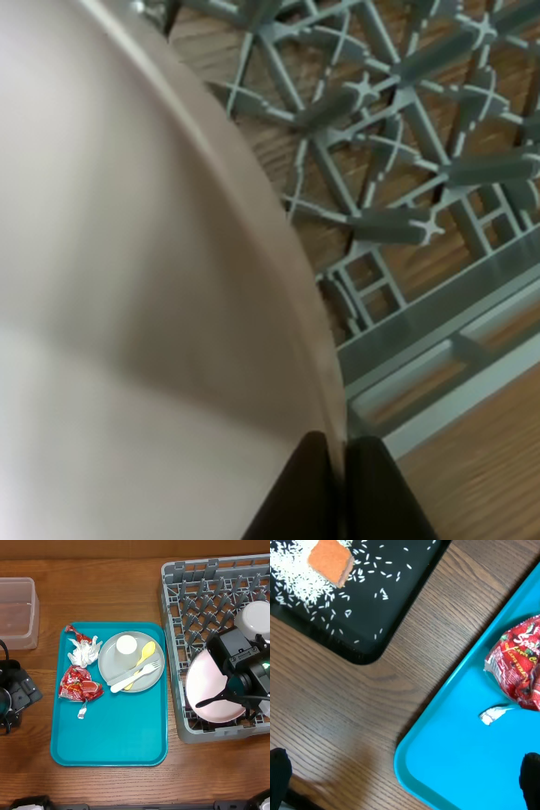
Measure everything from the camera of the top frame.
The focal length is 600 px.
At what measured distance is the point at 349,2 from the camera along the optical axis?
271 mm

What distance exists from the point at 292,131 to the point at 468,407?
5.75 inches

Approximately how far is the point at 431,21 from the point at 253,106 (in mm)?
98

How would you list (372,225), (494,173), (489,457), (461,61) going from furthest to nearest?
1. (489,457)
2. (461,61)
3. (372,225)
4. (494,173)

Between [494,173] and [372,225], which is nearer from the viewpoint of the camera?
[494,173]

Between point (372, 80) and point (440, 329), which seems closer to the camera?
point (440, 329)

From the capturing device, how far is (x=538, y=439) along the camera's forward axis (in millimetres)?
320

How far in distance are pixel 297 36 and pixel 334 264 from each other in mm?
106

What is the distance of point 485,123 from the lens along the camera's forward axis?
28.8 centimetres

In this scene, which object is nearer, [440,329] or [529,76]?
[440,329]

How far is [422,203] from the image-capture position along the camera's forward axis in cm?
28.5

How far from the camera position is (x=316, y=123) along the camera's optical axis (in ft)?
0.896

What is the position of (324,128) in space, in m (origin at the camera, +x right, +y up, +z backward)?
(0.025, 0.065, -0.275)

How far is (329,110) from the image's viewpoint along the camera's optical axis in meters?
0.265

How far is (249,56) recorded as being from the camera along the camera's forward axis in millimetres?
272

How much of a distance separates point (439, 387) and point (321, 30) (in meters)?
0.163

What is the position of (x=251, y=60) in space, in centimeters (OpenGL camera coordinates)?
(-0.8, 9.5, -27.3)

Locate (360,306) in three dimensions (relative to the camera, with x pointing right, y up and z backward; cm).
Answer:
(4.4, -1.7, -28.3)

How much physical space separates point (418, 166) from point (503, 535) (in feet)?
0.677

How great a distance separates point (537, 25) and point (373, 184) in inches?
4.78

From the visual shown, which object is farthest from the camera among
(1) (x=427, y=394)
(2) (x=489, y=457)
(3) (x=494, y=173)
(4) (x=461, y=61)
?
(2) (x=489, y=457)

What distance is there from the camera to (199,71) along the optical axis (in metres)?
0.272

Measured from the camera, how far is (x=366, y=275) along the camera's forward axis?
28.4 cm
